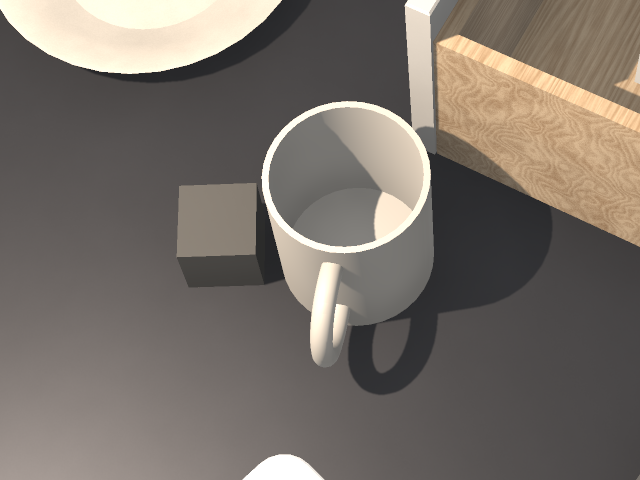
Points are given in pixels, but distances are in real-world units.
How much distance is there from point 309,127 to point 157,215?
0.113m

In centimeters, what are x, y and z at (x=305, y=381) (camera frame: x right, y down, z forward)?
(-0.7, 6.7, 77.2)

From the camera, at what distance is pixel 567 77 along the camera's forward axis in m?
0.809

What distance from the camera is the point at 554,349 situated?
2.522 feet

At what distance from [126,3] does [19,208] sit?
0.412 feet

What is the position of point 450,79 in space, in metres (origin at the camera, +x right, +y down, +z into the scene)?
(0.058, -0.071, 0.727)

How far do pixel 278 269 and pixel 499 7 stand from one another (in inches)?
6.50

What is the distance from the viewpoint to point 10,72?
85.5cm

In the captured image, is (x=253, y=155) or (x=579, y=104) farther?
(x=253, y=155)

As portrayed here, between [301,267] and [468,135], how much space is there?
0.103 m

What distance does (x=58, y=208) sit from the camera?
82.0 cm

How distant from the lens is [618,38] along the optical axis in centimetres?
81.6

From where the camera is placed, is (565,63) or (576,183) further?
(565,63)

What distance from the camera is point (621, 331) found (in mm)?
770

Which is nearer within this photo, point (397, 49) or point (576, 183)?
point (576, 183)

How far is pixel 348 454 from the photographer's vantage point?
75.6cm

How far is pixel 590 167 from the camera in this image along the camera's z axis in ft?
2.394
